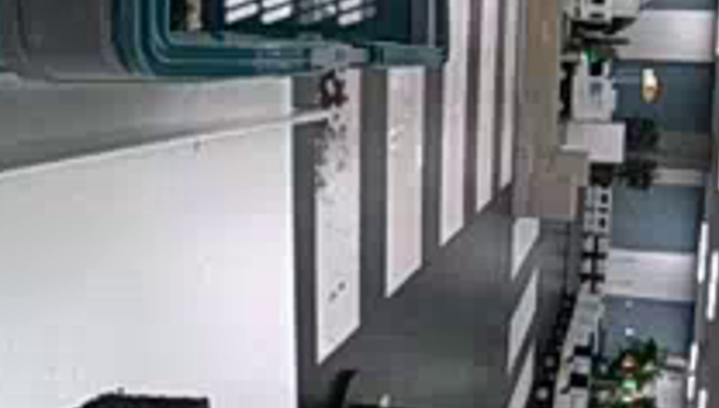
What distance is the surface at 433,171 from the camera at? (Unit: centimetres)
The surface at 433,171 sits about 395.8cm away.
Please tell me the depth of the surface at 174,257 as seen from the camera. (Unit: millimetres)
That's 510mm.
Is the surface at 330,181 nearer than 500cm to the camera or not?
yes
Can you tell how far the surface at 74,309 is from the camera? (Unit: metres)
It's 0.431m away.
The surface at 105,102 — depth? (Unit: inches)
Looks like 17.3in.
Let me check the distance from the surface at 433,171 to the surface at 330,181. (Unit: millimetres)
The distance is about 1374mm.
